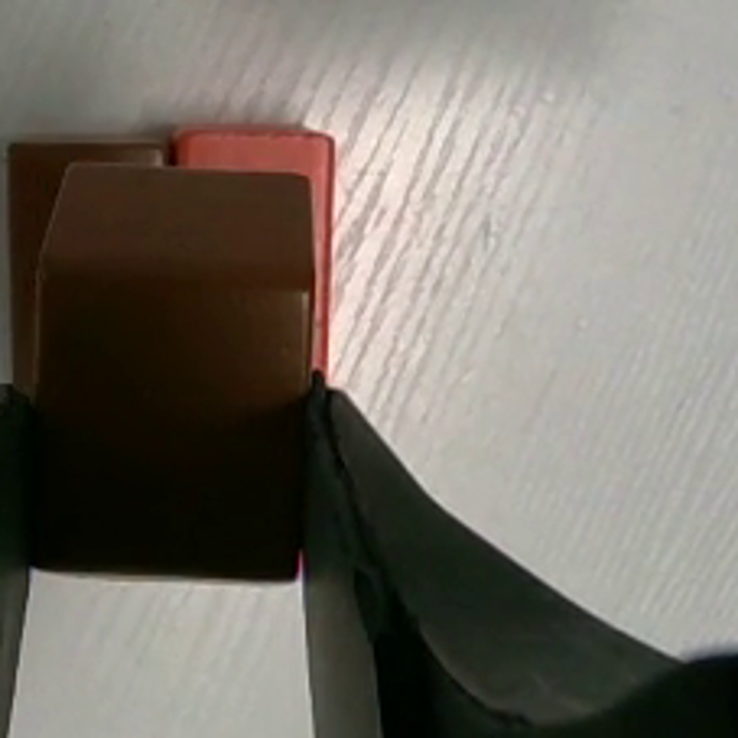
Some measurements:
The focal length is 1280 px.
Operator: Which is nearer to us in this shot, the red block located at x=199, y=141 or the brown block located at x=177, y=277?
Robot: The brown block
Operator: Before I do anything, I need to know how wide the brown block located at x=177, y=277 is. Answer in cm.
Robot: 3.0 cm
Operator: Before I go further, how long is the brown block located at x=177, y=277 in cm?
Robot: 4.8 cm
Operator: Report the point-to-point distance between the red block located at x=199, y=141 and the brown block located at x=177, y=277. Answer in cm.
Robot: 10.4 cm
